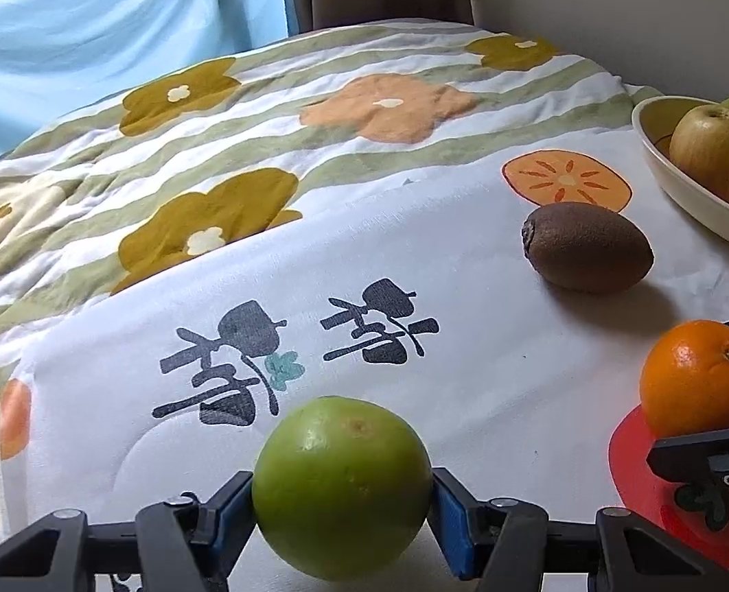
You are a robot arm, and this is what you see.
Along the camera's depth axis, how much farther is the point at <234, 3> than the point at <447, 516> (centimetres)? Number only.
118.2
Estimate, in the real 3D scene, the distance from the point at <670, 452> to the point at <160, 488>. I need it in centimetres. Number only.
19.1
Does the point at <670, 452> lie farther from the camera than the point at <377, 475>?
Yes
